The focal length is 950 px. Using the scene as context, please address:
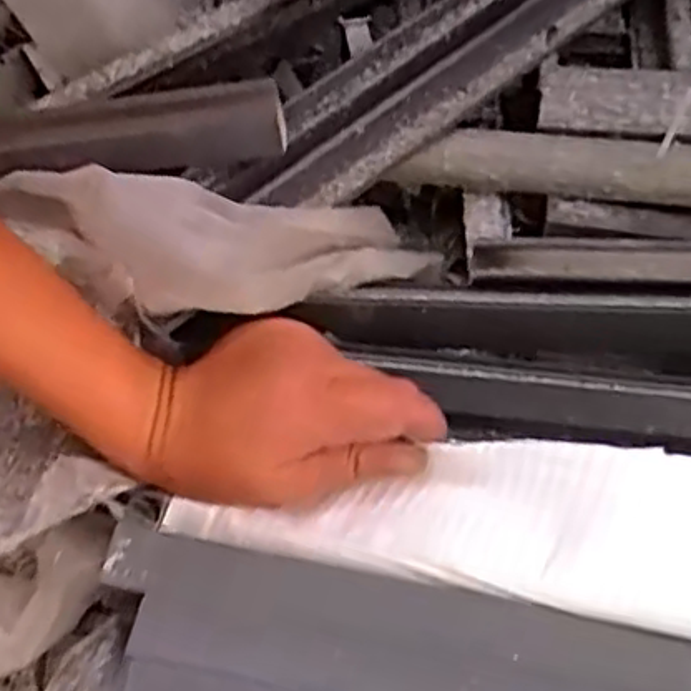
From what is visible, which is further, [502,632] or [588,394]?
[588,394]

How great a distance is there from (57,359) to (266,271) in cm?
9.7

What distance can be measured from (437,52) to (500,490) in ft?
0.733

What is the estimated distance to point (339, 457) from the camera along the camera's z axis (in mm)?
381

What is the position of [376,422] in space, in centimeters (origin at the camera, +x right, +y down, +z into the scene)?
(1.2, 3.1, 37.5)

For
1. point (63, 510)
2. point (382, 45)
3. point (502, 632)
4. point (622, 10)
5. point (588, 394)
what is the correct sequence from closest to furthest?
point (502, 632) < point (63, 510) < point (588, 394) < point (382, 45) < point (622, 10)

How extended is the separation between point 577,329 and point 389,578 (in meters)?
0.153

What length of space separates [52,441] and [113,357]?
7.0 cm

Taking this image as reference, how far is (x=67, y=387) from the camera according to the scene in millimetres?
374

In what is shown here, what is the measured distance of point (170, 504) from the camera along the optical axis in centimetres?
39.8

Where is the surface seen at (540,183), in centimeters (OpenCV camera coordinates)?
(9.2, -7.5, 47.2)

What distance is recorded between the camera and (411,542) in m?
0.372

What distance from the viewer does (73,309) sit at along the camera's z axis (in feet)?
1.235

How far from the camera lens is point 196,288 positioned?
0.399m

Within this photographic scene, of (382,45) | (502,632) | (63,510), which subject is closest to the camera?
(502,632)

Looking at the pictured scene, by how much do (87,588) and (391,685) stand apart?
0.155 meters

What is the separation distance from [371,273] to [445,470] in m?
0.114

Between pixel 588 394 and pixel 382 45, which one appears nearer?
pixel 588 394

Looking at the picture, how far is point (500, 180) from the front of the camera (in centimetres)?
47.4

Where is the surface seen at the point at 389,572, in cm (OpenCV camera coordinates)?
(1.7, 8.9, 36.4)

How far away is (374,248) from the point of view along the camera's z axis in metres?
0.459

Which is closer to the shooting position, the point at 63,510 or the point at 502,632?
the point at 502,632

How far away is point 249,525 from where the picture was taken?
0.389 m
